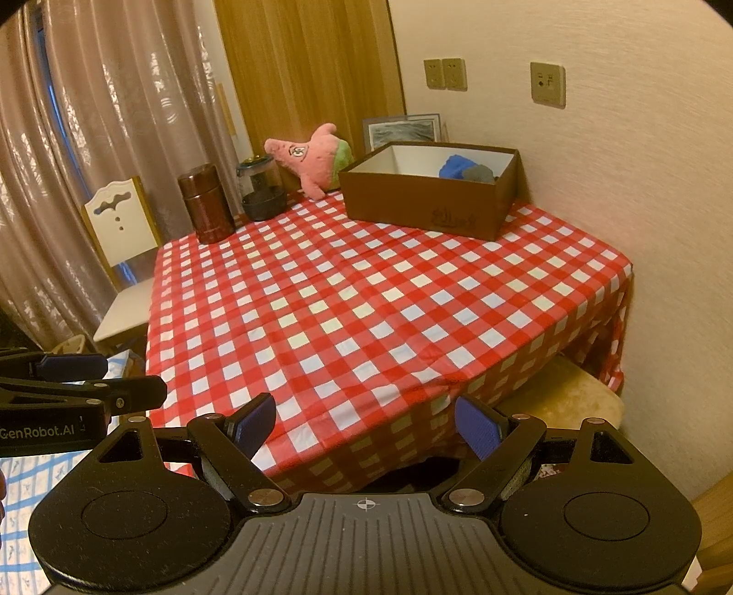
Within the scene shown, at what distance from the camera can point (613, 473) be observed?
0.05 m

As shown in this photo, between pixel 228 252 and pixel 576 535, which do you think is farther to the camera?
pixel 228 252

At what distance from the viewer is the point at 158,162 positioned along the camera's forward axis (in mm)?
1357

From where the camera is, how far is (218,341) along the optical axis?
20.39 inches

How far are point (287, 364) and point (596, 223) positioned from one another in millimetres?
620

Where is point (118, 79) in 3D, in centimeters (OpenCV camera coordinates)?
(-115.2, -111.3, 98.3)

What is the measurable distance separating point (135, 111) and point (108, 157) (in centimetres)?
26.2

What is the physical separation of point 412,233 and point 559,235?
0.979 ft

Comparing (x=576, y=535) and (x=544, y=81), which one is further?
(x=544, y=81)

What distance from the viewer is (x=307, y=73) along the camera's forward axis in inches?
30.12

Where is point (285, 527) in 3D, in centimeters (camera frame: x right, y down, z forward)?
(-1.3, 3.5, 4.9)

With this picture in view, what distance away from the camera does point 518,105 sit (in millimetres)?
576

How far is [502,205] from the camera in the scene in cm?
58.9

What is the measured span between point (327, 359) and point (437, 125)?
0.72 meters

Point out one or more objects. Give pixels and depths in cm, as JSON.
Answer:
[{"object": "cushioned stool", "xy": [564, 403], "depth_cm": 53.5}]

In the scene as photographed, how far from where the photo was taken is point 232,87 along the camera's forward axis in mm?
742

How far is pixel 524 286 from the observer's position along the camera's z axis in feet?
1.61

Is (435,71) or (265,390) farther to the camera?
(435,71)
